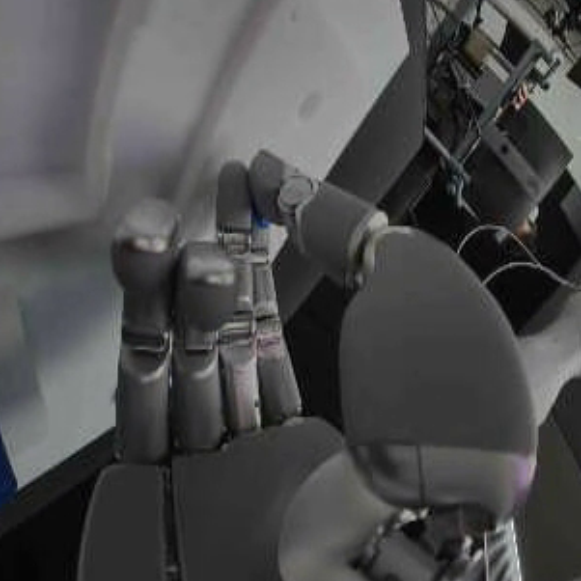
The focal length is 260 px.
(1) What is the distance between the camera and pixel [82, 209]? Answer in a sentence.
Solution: The z-distance from the camera to pixel [82, 209] is 7.6 cm.
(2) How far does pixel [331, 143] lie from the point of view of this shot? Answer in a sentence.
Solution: Pixel [331, 143] has a depth from the camera of 19.1 cm.
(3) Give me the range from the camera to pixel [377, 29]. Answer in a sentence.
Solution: The camera is separated from pixel [377, 29] by 12.3 cm.
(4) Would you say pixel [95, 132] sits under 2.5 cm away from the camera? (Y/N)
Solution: N.
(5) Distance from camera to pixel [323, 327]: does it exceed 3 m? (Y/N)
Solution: N.
